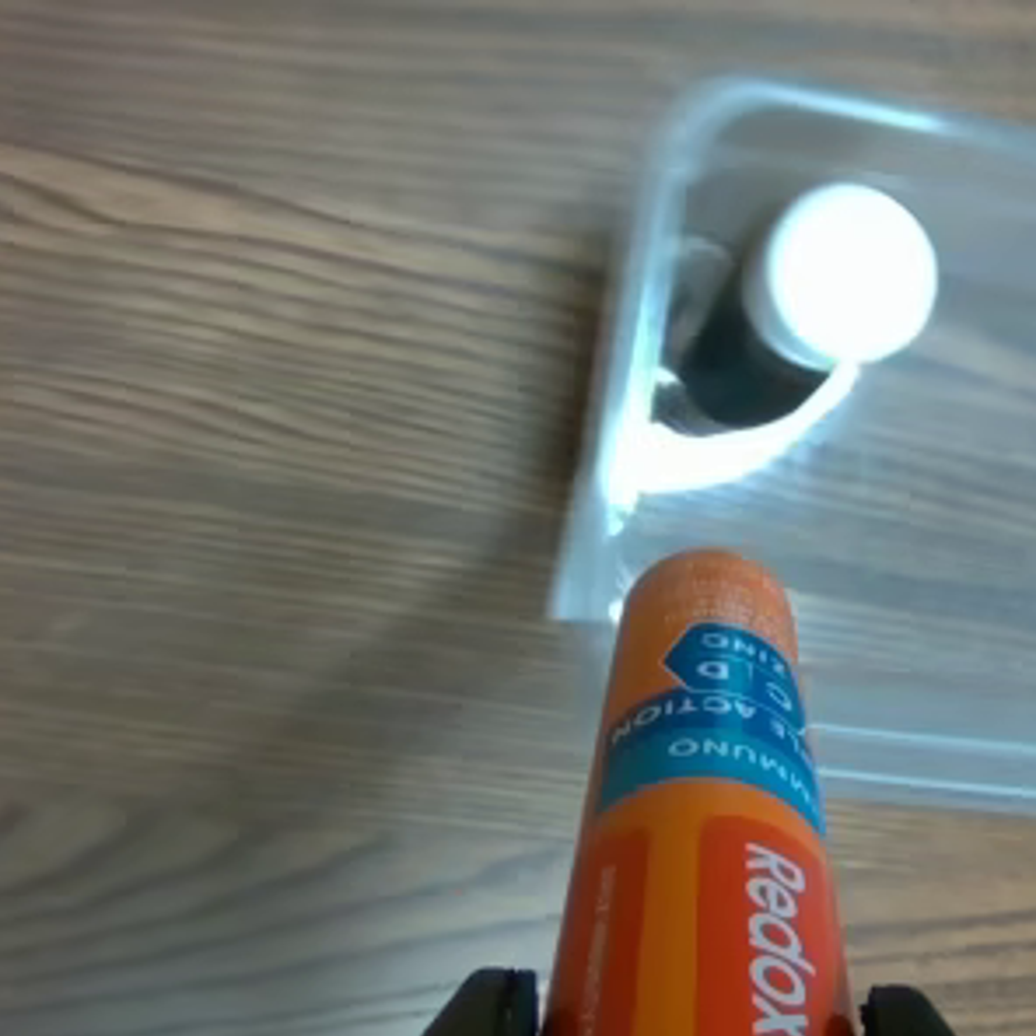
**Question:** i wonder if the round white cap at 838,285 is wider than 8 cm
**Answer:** no

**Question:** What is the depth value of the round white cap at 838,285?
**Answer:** 19.5 cm

